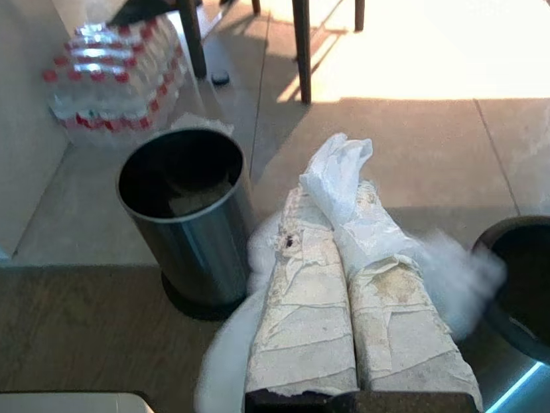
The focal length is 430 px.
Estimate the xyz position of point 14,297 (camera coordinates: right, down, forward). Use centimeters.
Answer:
(-54.2, 18.9, 91.7)

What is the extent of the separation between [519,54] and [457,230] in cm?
75.0

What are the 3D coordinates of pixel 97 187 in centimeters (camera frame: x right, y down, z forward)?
(-44.1, -4.6, 109.2)

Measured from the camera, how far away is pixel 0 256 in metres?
0.967

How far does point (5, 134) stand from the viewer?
96.9cm

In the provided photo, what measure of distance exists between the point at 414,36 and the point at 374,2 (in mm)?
271

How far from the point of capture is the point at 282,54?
4.596ft

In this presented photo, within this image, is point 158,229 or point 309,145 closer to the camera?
point 158,229

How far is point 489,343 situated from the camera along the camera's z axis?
49.2cm

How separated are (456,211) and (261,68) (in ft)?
2.479

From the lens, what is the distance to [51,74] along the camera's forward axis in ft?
3.501

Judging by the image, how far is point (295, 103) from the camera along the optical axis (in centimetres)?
123.4

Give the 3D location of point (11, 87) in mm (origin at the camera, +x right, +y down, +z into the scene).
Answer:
(-587, -266, 991)

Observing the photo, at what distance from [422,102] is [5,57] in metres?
1.031

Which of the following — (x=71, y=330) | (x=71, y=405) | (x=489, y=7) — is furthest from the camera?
(x=489, y=7)

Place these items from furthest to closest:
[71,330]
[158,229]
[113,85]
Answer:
[113,85] → [71,330] → [158,229]

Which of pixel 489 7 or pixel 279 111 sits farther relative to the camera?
pixel 489 7

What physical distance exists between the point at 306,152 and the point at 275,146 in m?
0.082

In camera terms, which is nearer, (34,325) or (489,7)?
(34,325)

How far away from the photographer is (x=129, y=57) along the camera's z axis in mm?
1083

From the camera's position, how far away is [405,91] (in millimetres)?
1233

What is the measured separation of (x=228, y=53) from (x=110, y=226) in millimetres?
730

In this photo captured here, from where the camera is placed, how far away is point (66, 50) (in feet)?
3.686
